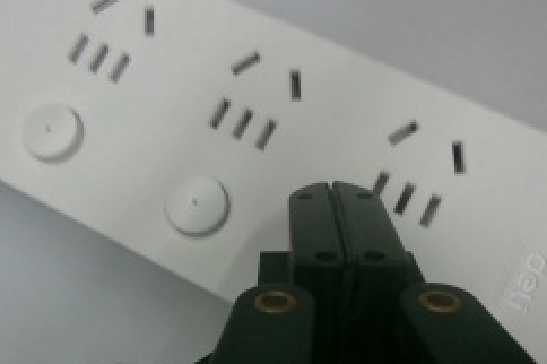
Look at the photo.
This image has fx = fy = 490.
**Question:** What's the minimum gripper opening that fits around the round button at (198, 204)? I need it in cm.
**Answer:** Approx. 1.4 cm.

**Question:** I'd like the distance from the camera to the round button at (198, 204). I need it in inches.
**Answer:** Approx. 4.5 in.

